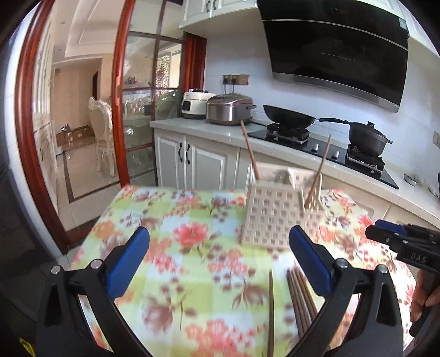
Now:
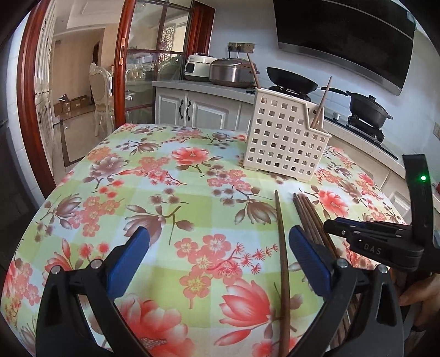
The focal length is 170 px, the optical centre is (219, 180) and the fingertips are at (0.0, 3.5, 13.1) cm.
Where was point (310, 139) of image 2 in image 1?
[305, 219]
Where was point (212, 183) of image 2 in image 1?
[212, 269]
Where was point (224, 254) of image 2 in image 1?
[223, 335]
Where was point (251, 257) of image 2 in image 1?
[244, 335]
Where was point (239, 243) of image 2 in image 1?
[235, 325]
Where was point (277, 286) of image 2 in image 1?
[263, 354]
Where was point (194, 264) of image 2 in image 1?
[200, 344]
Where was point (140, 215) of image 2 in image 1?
[153, 304]
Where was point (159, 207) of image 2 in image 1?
[168, 297]
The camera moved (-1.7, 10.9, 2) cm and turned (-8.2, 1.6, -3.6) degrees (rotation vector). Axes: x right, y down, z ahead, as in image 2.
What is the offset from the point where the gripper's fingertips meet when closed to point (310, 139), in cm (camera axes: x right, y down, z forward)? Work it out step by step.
In image 1: (305, 219)
Lens distortion: too large to triangulate
Estimated depth: about 25.6 cm
Right of the camera: about 15.7 cm
Down from the camera: about -7.2 cm
From the fingertips = (right, down, depth) - fingertips = (15.7, -7.2, 25.6) - (0.0, 3.5, 13.1) = (15.7, -10.7, 12.5) cm
Would closing now pinch that exact spot? no
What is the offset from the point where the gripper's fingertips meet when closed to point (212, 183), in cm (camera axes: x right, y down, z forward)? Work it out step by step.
In image 1: (212, 269)
Lens distortion: too large to triangulate
Estimated depth: about 26.8 cm
Right of the camera = (x - centre x) * depth / focal length = (212 - 219) * 26.8 / 170 = -1.1 cm
Down from the camera = (y - centre y) * depth / focal length = (183 - 180) * 26.8 / 170 = 0.5 cm
From the fingertips = (right, down, depth) - fingertips = (-1.1, 0.5, 26.8) - (0.0, 3.5, 13.1) = (-1.1, -3.0, 13.7) cm
Would closing now pinch that exact spot? no
